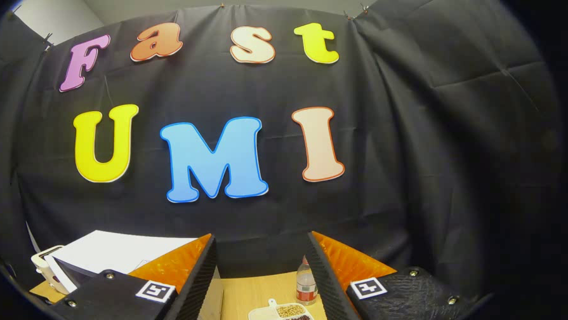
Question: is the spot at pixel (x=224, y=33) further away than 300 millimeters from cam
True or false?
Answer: true

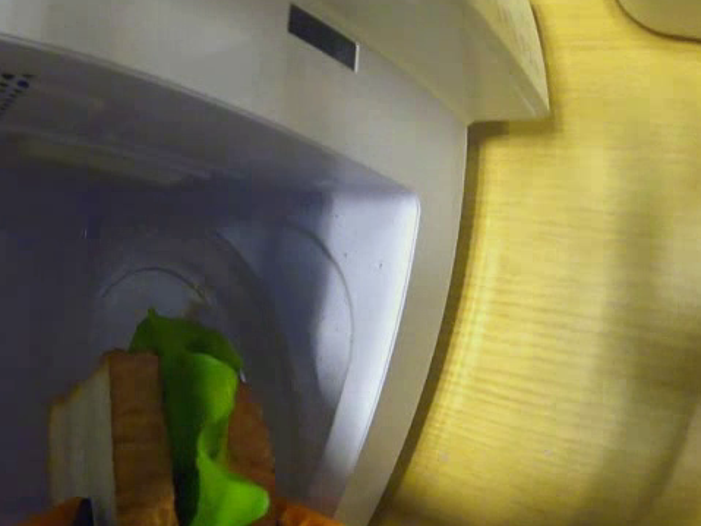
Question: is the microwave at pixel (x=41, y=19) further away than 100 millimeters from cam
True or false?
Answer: false

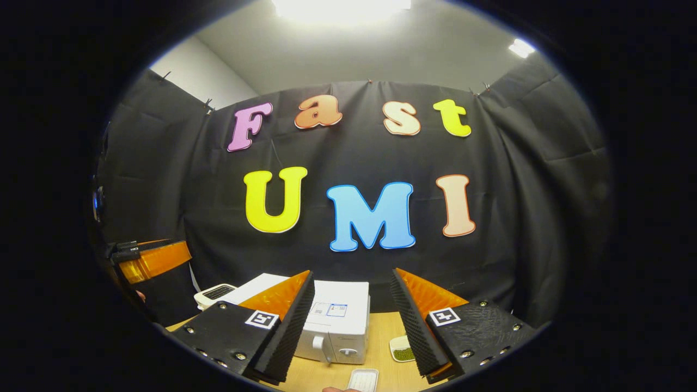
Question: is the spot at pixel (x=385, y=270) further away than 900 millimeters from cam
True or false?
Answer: false

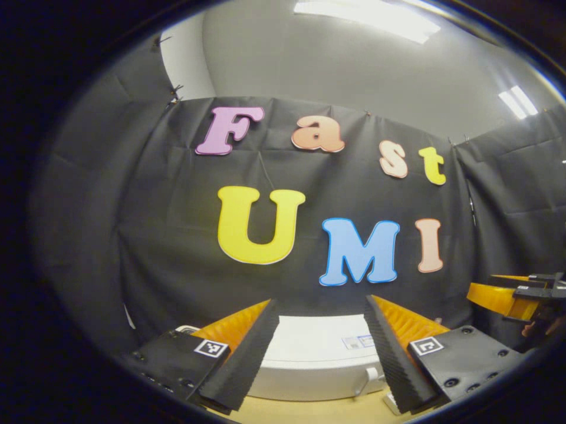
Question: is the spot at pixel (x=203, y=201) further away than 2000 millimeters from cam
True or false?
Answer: false

